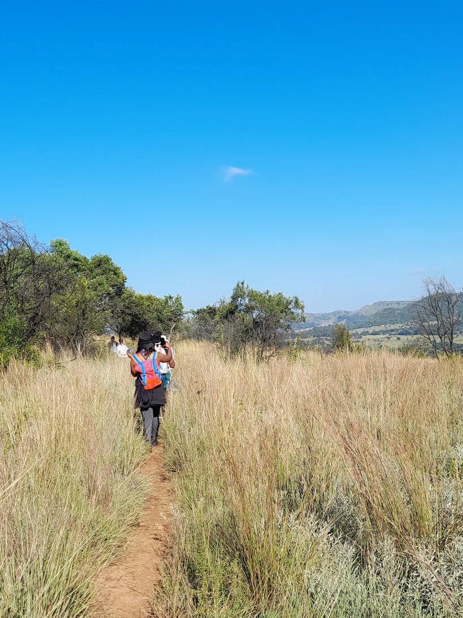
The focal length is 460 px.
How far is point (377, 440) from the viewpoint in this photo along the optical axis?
3.39 metres

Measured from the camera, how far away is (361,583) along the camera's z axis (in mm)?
2379

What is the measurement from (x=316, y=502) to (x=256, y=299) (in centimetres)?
1621

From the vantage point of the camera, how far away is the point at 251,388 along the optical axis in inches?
212

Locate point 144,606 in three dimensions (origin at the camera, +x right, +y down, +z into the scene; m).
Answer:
(-0.62, 2.10, 2.94)

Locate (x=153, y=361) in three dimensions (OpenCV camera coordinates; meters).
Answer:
(-1.21, 0.84, 6.89)

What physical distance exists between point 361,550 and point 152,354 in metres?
4.64

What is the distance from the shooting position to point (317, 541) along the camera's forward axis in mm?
2920

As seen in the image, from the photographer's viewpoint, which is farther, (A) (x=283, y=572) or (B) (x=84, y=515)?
(B) (x=84, y=515)

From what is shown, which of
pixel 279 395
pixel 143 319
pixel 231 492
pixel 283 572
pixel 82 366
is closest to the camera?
pixel 283 572

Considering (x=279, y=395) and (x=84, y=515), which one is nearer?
(x=84, y=515)

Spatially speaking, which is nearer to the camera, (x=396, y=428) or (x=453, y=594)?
(x=453, y=594)

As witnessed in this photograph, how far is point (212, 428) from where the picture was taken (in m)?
4.28

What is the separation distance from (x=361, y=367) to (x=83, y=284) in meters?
13.6

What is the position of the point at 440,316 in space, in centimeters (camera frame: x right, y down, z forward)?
(900, 50, 2038)

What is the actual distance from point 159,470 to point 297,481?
2.85m

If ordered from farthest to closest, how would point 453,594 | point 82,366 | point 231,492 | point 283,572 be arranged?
point 82,366 → point 231,492 → point 283,572 → point 453,594

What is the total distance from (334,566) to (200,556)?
38.6 inches

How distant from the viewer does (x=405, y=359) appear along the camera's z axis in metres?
8.07

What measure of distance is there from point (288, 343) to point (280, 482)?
39.5ft

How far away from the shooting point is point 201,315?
25.2 m

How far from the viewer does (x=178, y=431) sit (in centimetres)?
673

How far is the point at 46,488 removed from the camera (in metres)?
3.52
